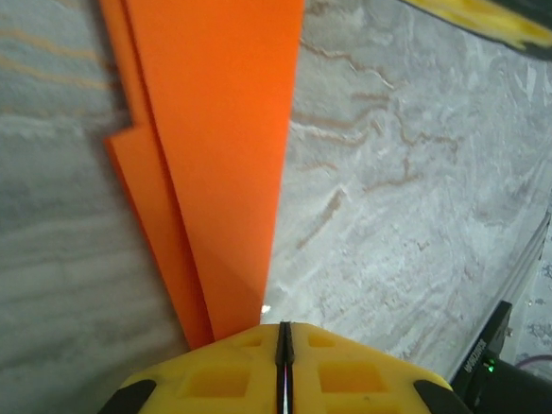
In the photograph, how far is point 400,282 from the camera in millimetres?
167

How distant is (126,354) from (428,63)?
0.13 metres

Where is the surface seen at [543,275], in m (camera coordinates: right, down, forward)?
(0.414, 0.106, 0.566)

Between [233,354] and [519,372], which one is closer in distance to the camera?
[233,354]

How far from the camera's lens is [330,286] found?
12.3 cm

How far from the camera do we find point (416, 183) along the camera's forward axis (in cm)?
15.3

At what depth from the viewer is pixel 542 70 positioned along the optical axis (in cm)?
27.2

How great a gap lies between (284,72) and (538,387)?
35.9 cm

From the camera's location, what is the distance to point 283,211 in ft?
0.32

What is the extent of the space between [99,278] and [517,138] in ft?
0.97

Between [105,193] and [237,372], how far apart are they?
0.04 metres

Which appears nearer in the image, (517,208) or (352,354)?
(352,354)

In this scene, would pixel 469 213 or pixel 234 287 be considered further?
pixel 469 213

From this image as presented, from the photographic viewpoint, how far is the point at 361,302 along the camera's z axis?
0.14m

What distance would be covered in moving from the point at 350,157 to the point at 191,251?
0.195 ft

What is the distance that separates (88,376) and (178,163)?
42 millimetres

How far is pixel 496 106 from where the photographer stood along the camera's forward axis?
0.688 feet

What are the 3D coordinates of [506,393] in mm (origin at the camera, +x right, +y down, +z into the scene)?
(194, 157, 308)

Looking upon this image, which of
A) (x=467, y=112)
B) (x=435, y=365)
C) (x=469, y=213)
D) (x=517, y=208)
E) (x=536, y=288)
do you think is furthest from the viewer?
(x=536, y=288)

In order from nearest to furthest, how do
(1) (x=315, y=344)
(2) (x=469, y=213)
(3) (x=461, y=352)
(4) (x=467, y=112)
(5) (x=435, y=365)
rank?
(1) (x=315, y=344) → (4) (x=467, y=112) → (2) (x=469, y=213) → (5) (x=435, y=365) → (3) (x=461, y=352)

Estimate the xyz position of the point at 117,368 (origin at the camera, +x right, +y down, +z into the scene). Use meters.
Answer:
(-0.031, 0.031, 0.072)

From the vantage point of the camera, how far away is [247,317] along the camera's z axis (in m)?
0.09

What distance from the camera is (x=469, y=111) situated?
0.587 ft
